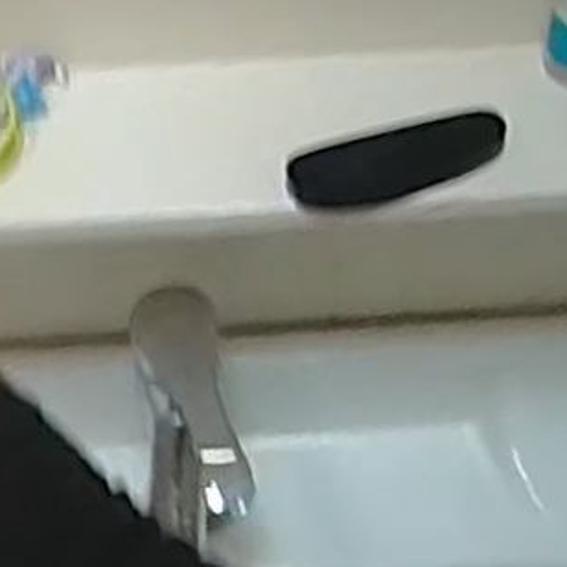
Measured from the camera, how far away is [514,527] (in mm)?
751

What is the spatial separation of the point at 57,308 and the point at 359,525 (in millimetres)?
241

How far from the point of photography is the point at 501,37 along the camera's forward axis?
553mm

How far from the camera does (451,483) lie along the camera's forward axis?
29.85 inches

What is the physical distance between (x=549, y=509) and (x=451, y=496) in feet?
0.20

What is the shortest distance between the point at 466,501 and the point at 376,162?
0.32 metres

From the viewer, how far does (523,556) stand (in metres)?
0.75

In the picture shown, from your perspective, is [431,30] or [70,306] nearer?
[431,30]

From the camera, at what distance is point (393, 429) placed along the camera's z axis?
770 mm

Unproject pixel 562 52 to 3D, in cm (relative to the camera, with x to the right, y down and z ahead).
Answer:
(12.7, -10.5, 52.8)

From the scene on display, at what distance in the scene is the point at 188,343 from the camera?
60.8 cm

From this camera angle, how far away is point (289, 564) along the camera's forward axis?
0.76 meters

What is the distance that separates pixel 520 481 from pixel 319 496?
126 mm

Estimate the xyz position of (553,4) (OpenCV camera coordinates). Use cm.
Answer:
(12.1, -12.5, 52.0)

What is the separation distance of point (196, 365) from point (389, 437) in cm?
20.2

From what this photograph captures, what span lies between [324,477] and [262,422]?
0.05 meters

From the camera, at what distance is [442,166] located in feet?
1.68

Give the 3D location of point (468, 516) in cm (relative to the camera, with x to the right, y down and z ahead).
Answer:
(11.6, 14.4, 75.8)

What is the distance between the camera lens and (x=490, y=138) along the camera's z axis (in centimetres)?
50.8
